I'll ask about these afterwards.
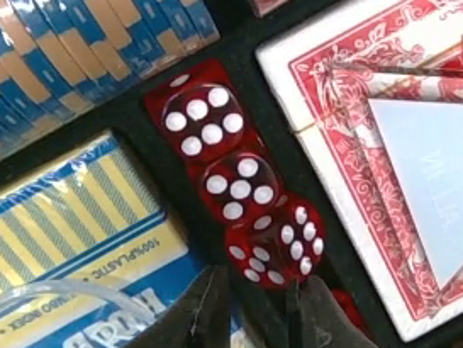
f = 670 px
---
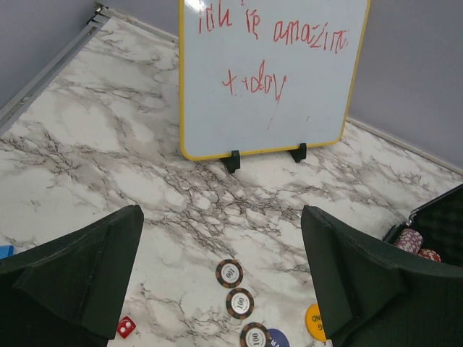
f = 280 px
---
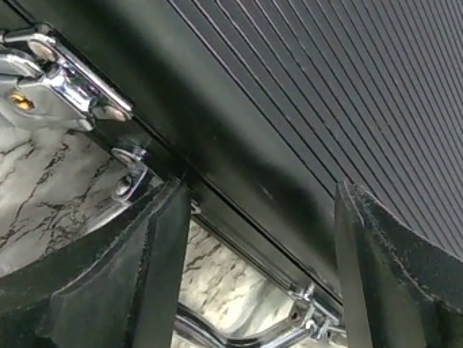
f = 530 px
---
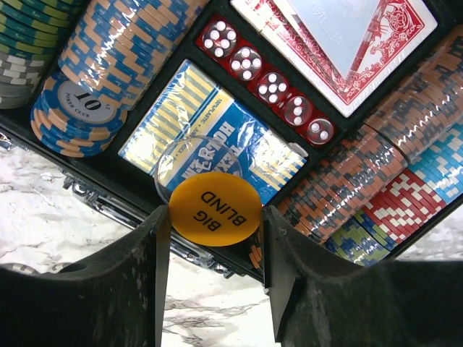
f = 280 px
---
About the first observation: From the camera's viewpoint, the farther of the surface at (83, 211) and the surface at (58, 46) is the surface at (83, 211).
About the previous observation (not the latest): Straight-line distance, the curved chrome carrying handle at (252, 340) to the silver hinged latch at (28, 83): 15.2 centimeters.
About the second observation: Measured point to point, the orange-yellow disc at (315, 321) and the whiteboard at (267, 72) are 38.4 centimeters apart.
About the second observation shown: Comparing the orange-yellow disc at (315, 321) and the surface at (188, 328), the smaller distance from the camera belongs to the surface at (188, 328).
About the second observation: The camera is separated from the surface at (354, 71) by 53.9 centimeters.
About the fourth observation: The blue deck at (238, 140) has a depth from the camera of 16.2 centimeters.
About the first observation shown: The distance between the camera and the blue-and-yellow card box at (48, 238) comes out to 14.4 centimeters.
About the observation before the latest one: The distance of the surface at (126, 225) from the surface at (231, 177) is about 3.9 centimeters.
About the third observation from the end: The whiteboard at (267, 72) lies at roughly 45.3 centimeters from the camera.
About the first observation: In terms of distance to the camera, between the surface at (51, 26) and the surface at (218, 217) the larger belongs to the surface at (218, 217).
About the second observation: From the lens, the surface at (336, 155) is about 61.7 centimeters away.
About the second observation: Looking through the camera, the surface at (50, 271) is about 7.4 centimeters away.
